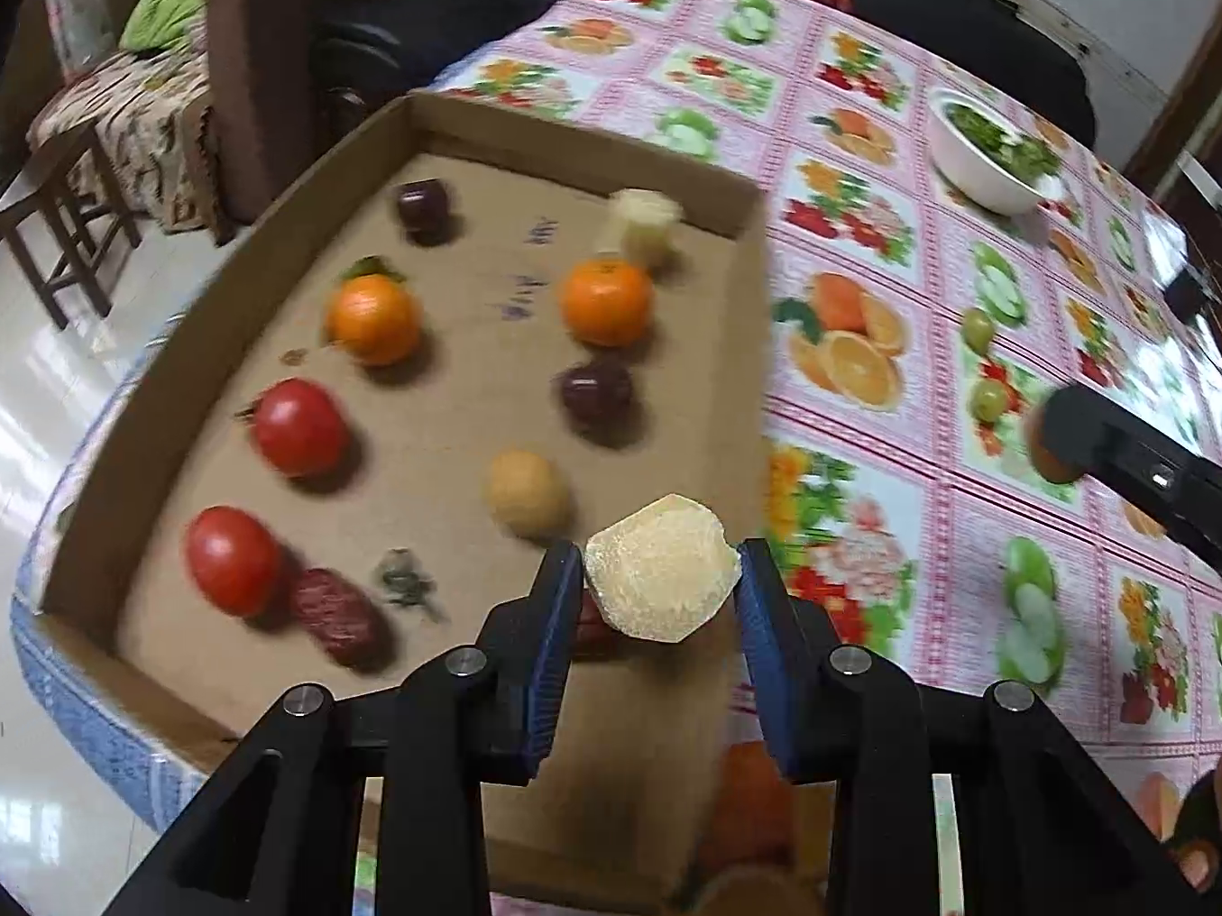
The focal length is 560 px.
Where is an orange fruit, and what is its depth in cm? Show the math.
Location: (605, 298)
Opposite edges: (559, 301), (652, 301)
Size in the image = 652 - 559 = 93 px
Actual size ≈ 3.5 cm
Depth = focal length × actual size / size in the image = 560 × 3.5 / 93 = 21.1 cm
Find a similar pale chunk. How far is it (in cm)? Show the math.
Location: (666, 567)
Opposite edges: (599, 608), (725, 539)
Size in the image = √((725 - 599)² + (608 - 539)²) = 144 px
Actual size ≈ 2.9 cm
Depth = focal length × actual size / size in the image = 560 × 2.9 / 144 = 11.3 cm
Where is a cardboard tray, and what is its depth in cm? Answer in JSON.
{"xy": [605, 828], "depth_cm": 12.9}
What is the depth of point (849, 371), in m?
0.258
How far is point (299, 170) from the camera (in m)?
1.132
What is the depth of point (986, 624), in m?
0.198
